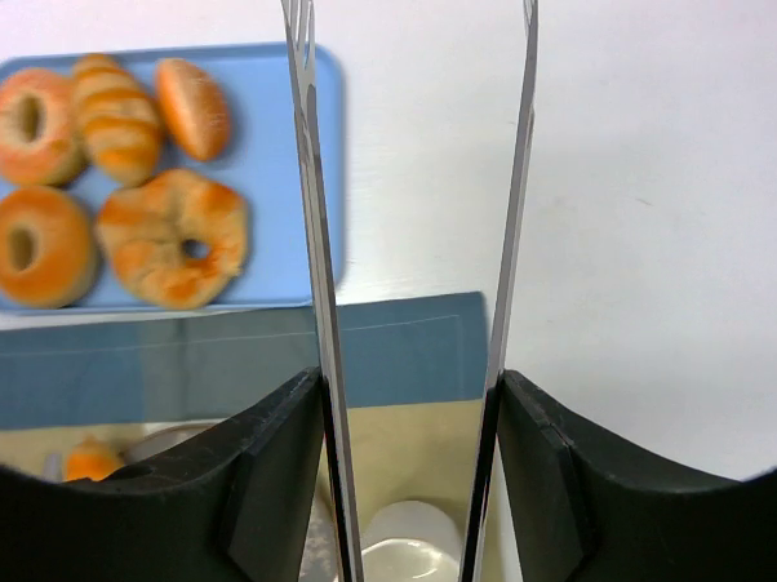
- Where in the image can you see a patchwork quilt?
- I don't see any patchwork quilt in this image.
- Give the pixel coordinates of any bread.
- (94, 457)
